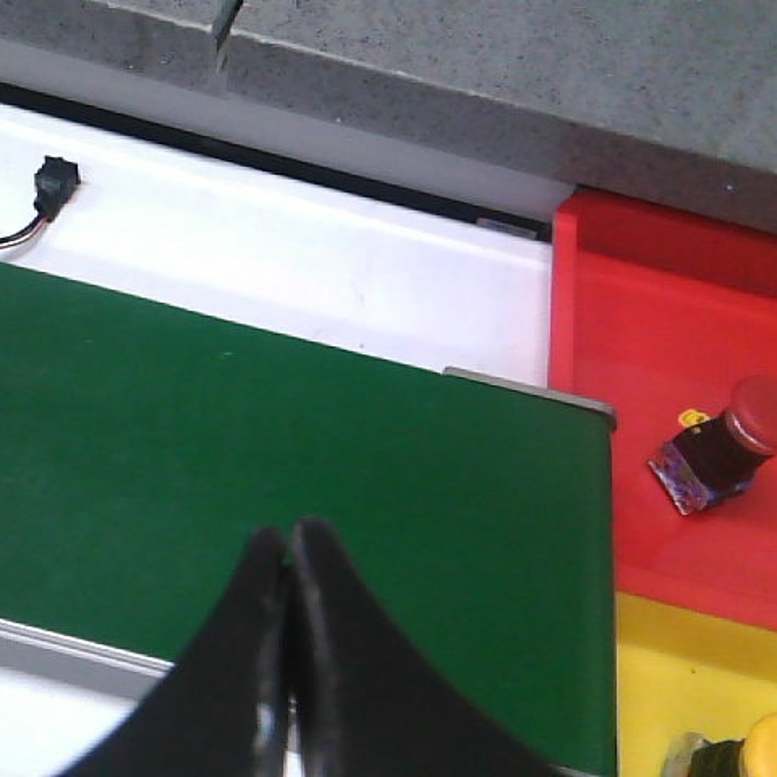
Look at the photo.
If horizontal pixel positions are counted from the image's right edge, is the yellow button located at (776, 743)'s value smaller or larger than the gripper's?
Answer:
Smaller.
Suppose a robot must pull the yellow tray located at (700, 672), not push it, so it ends up further off-centre in the image. Which side of the yellow tray located at (700, 672) should the gripper hold, left or right?
Answer:
Right.
Suppose a haze effect is added that grows stronger toward the bottom of the picture; which of the yellow button located at (776, 743) or the red button located at (768, 405) looks hazier?
Answer:
The yellow button.
Would a small leftward shift of the gripper, as seen by the wrist camera, take it away from or toward the red button located at (768, 405)?
Answer:
Away from.
